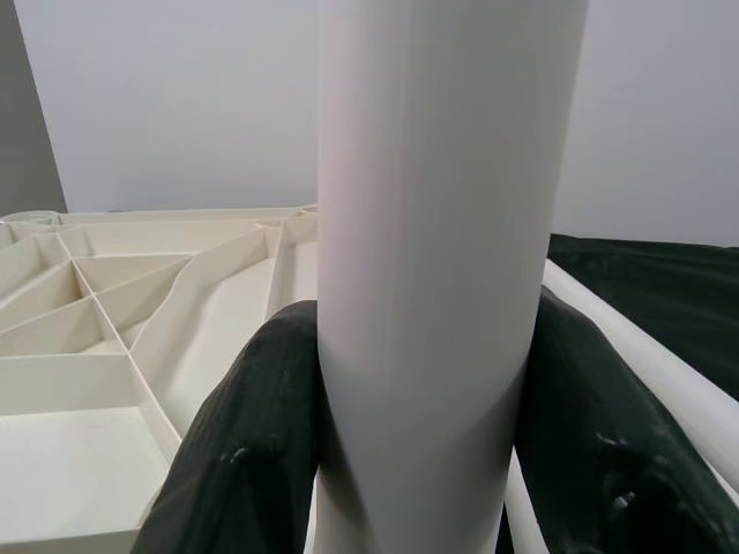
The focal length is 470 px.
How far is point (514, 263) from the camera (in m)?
0.062
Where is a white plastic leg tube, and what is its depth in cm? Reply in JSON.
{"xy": [445, 92], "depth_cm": 5.5}
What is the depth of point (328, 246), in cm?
6.6
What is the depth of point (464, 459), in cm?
6.9
